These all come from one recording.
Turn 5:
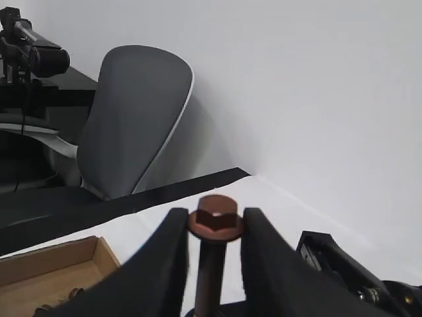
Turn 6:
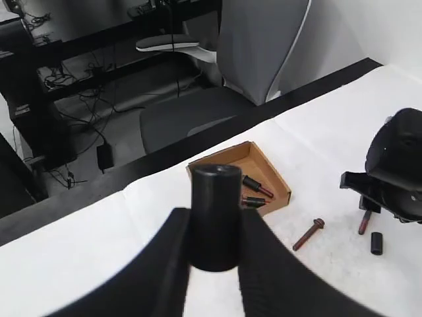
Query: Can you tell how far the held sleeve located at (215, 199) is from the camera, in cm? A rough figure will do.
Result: 10 centimeters.
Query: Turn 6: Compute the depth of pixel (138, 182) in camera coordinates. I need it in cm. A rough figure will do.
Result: 68 centimeters.
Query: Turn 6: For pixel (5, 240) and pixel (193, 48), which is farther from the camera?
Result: Pixel (193, 48).
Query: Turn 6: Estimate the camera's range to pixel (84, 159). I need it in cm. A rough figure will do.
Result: 174 centimeters.
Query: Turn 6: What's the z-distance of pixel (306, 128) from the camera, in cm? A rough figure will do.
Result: 75 centimeters.
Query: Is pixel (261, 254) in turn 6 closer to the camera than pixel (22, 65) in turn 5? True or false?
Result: True.
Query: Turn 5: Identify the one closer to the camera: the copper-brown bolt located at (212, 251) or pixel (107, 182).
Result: The copper-brown bolt located at (212, 251).
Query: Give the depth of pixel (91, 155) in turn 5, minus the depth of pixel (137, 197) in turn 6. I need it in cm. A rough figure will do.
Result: 44 centimeters.
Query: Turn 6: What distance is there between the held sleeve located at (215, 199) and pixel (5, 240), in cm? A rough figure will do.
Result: 67 centimeters.
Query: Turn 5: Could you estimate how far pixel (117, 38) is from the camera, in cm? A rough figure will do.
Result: 128 centimeters.
